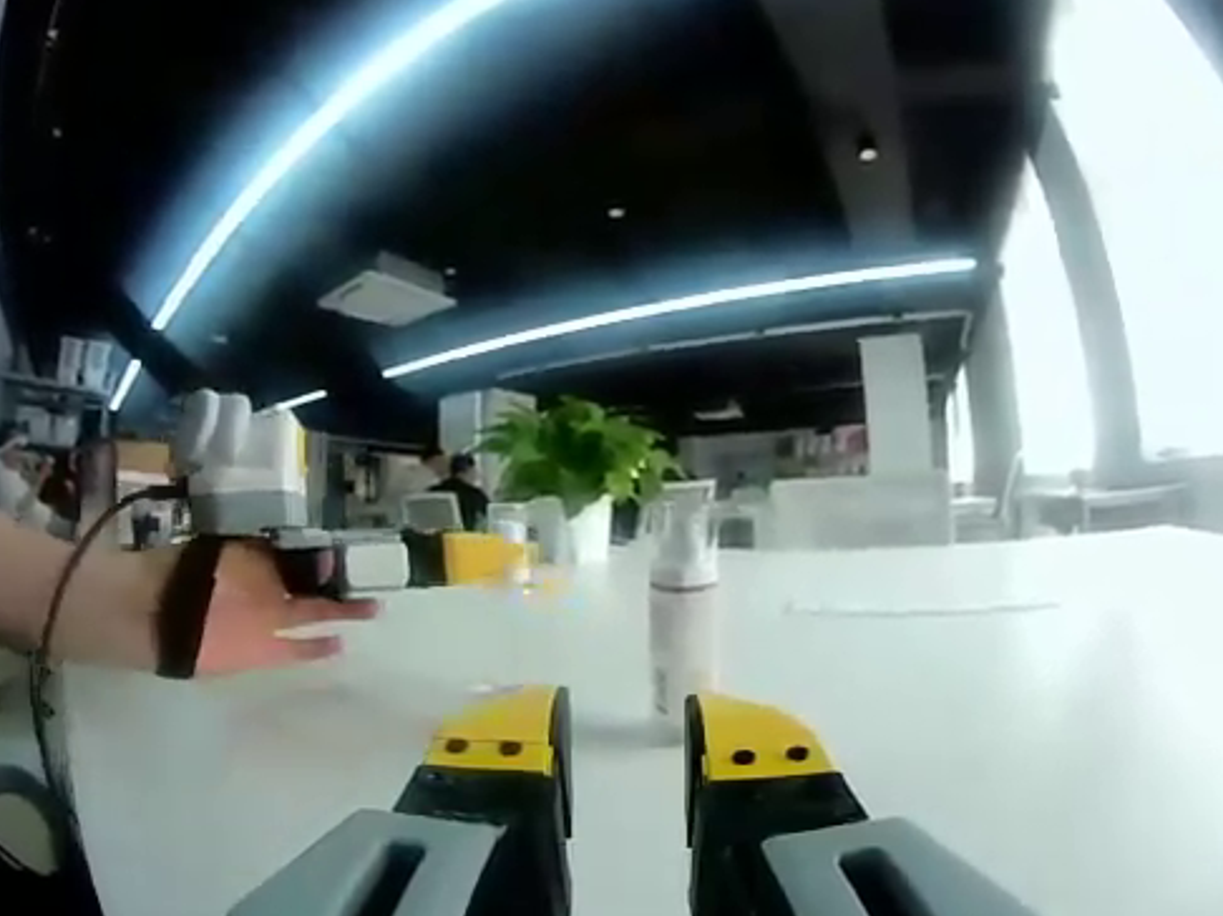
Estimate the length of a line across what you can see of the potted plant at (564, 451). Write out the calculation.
Physical size ≈ 26.4 cm
Endpoints: (514, 407), (620, 499)
Size in the image = √((620 − 514)² + (499 − 407)²) = 140 px
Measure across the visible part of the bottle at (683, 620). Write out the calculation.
Physical size ≈ 3.3 cm
Endpoints: (650, 620), (718, 620)
Size in the image = 718 − 650 = 68 px
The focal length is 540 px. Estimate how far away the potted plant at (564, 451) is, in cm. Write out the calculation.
Distance from the camera = focal length × physical size / size in the image = 540 × 26.4 / 140 = 101.8 cm
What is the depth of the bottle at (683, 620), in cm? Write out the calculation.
Distance from the camera = focal length × physical size / size in the image = 540 × 3.3 / 68 = 26.2 cm
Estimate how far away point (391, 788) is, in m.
0.174
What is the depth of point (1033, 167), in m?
2.082
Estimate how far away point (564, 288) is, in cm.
400.4
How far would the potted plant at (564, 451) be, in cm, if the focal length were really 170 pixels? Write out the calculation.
Distance from the camera = focal length × physical size / size in the image = 170 × 26.4 / 140 = 32.1 cm
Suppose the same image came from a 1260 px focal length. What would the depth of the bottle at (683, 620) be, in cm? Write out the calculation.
Distance from the camera = focal length × physical size / size in the image = 1260 × 3.3 / 68 = 61.1 cm
